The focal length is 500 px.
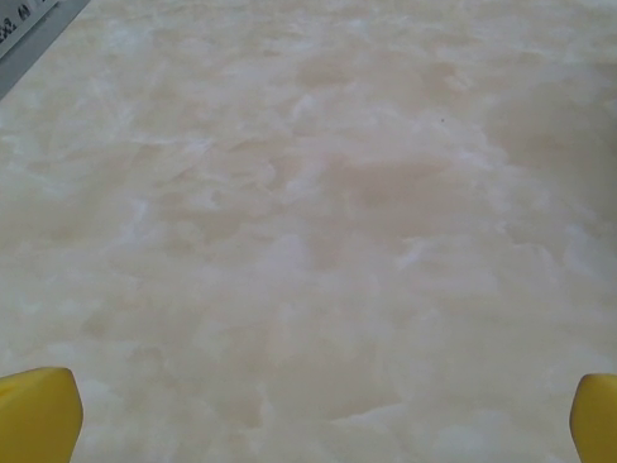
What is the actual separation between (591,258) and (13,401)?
0.183 metres

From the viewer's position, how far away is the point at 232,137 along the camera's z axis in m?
0.242

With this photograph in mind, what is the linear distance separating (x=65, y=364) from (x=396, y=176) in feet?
0.482

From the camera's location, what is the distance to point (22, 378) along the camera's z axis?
0.087 m

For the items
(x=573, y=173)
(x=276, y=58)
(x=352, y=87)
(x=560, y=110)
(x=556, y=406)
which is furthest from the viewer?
(x=276, y=58)

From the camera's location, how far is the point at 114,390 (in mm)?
165

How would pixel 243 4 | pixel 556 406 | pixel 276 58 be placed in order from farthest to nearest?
pixel 243 4, pixel 276 58, pixel 556 406

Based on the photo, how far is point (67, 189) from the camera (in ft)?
0.748

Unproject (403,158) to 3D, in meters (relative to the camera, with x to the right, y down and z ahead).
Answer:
(0.043, -0.033, 0.222)

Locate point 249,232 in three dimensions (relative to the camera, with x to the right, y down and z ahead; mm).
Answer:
(-24, 0, 203)

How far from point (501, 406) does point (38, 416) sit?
125mm

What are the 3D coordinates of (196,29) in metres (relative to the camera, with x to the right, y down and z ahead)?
(-0.071, -0.128, 0.313)

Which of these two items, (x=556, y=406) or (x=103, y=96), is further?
(x=103, y=96)

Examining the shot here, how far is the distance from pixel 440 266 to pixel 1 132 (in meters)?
0.232

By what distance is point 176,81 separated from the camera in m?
0.276

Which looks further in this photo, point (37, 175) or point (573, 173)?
point (37, 175)

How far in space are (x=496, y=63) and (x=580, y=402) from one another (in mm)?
218

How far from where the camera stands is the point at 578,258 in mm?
181

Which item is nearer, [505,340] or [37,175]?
[505,340]

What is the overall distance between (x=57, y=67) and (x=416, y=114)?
0.703ft

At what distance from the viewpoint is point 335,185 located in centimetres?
21.6

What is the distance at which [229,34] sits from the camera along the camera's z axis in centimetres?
30.5

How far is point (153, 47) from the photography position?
0.994 feet
